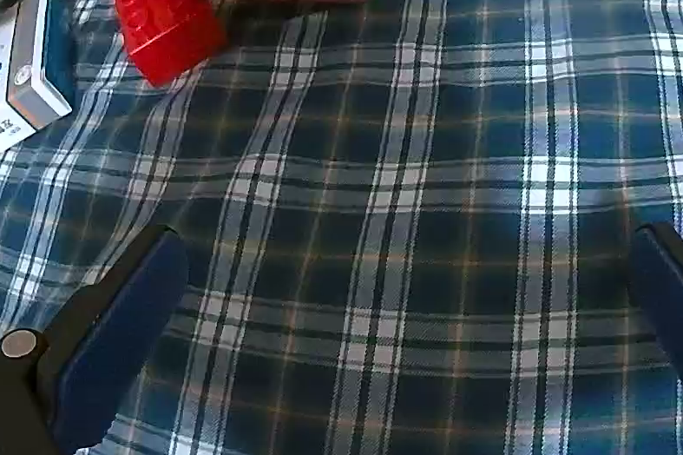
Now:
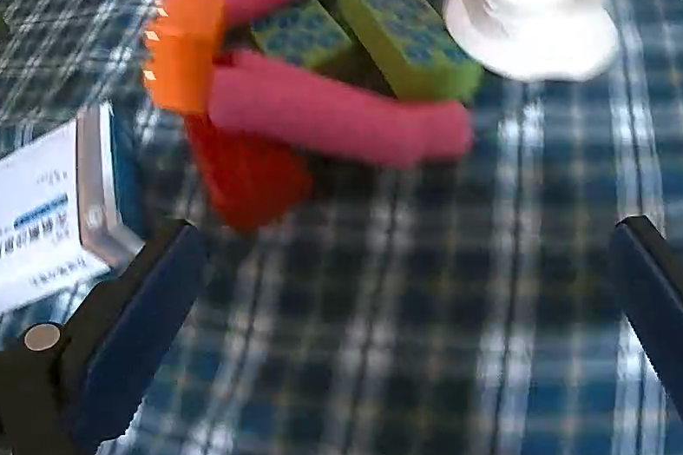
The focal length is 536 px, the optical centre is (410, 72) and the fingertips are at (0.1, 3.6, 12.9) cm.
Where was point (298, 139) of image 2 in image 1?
out of view
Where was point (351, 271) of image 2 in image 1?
[252, 110]
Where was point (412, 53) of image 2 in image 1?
out of view
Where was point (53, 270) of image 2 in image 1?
out of view
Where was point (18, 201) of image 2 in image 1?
out of view
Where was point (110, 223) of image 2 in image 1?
[35, 79]
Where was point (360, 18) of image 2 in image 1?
out of view
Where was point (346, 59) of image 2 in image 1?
out of view
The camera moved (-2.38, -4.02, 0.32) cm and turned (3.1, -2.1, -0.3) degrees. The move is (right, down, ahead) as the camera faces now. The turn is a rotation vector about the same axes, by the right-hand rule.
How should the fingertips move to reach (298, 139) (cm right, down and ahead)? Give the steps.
Same point in image 1: out of view, so can't triangulate
Depth by eye ~ 15.0 cm
Right of the camera = (x - centre x) * depth / focal length = (298 - 410) * 15.0 / 536 = -3.1 cm
Down from the camera = (y - centre y) * depth / focal length = (139 - 72) * 15.0 / 536 = 1.9 cm
Offset = (right, down, depth) - fingertips = (-3.1, 1.9, 15.0) - (0.1, 3.6, 12.9) = (-3.2, -1.7, 2.1) cm
Between the fingers? no
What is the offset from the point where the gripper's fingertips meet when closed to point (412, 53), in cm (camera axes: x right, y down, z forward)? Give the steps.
Same point in image 1: out of view, so can't triangulate
Depth by eye ~ 18.1 cm
Right of the camera = (x - centre x) * depth / focal length = (412 - 410) * 18.1 / 536 = 0.1 cm
Down from the camera = (y - centre y) * depth / focal length = (53 - 72) * 18.1 / 536 = -0.6 cm
Offset = (right, down, depth) - fingertips = (0.1, -0.6, 18.1) - (0.1, 3.6, 12.9) = (0.0, -4.2, 5.2) cm
Between the fingers? no
